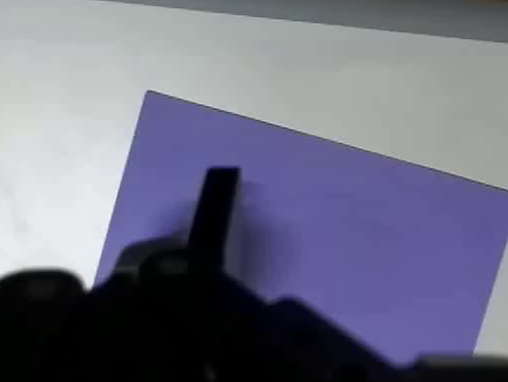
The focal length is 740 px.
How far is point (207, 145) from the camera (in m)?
0.60
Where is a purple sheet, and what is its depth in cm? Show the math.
Position in the image: (369, 234)
Endpoints: (121, 185), (491, 288)
Apparent size = √((491 - 121)² + (288 - 185)²) = 384 px
True size ≈ 32.6 cm
Distance = focal length × true size / apparent size = 740 × 32.6 / 384 = 62.8 cm
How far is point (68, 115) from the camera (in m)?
0.59
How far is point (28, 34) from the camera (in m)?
0.58
